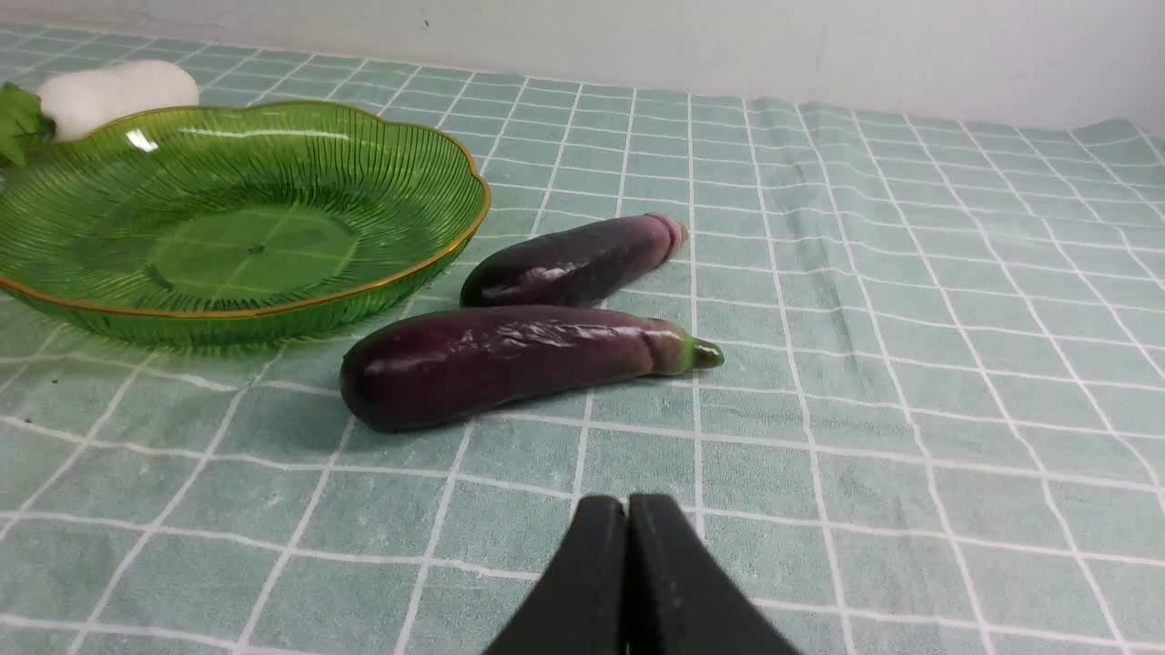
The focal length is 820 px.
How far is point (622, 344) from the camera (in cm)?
35.7
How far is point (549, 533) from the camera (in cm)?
29.8
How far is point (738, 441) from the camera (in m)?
0.344
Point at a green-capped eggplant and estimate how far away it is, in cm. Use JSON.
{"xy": [447, 365], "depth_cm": 32.2}
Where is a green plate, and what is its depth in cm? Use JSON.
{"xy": [220, 226], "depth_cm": 46.4}
